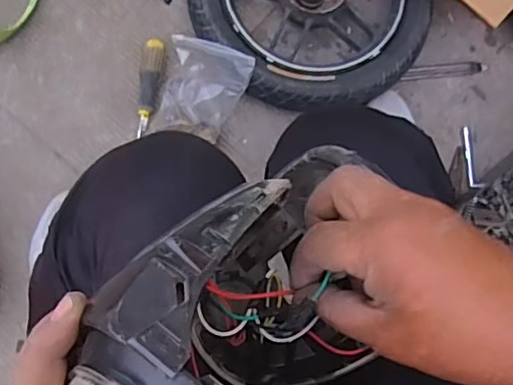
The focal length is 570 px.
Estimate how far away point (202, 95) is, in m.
0.768
